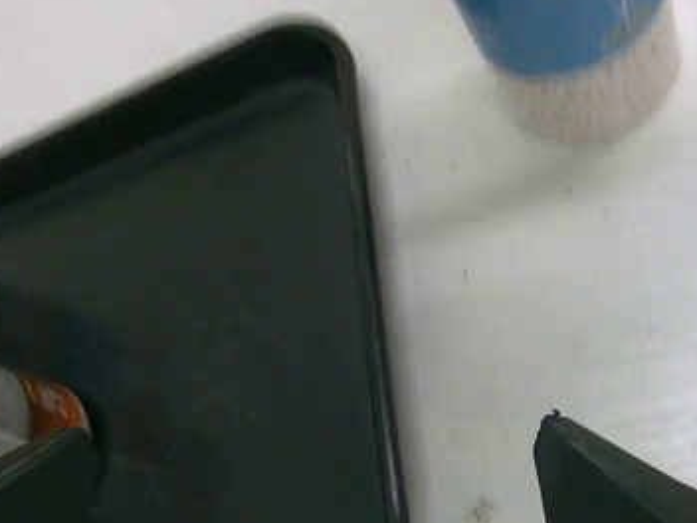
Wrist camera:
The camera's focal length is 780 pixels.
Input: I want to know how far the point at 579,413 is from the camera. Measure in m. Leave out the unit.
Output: 0.234
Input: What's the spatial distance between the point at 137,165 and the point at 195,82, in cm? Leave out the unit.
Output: 5.2
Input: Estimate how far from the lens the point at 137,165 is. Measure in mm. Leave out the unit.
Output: 369
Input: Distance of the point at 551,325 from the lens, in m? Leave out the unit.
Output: 0.249
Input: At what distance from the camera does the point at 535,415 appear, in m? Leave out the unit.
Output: 0.239
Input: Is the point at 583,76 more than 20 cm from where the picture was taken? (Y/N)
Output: Y
